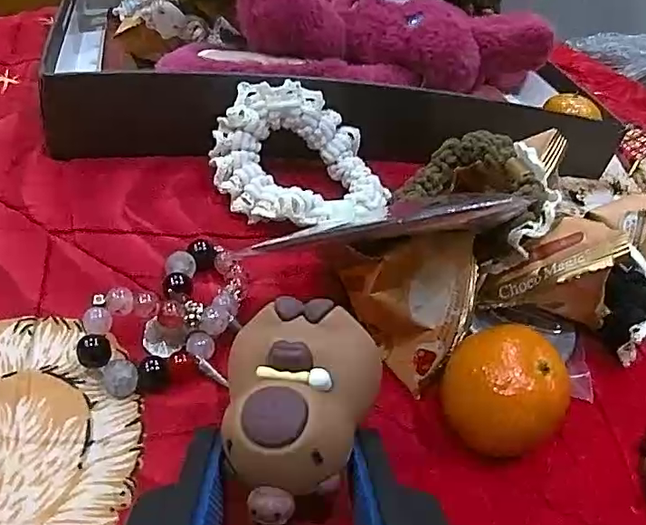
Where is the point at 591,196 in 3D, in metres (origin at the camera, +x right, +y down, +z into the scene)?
(0.157, -0.040, 0.297)

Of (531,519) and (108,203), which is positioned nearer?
(531,519)

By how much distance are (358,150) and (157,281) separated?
0.392 ft

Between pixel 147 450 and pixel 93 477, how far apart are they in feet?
0.052

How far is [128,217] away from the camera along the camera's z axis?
193 mm

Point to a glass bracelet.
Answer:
(161, 327)

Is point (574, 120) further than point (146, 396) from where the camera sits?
Yes

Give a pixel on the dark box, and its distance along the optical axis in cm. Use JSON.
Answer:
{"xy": [152, 119], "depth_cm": 21.0}

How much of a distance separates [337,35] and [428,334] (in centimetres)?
16.2

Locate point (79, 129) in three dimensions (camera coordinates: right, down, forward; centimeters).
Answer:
(-9.7, -5.4, 20.3)

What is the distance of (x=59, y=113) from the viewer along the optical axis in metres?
0.196

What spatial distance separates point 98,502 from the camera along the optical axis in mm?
116

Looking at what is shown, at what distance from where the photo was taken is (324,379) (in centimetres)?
11.1

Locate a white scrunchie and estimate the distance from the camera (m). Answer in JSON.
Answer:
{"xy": [288, 164], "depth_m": 0.232}

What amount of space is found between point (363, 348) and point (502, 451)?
0.058 meters

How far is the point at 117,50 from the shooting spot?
279mm

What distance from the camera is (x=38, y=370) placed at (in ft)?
0.455

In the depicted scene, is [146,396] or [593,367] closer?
[146,396]

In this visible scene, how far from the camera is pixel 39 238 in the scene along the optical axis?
17.5cm

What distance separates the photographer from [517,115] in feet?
0.864
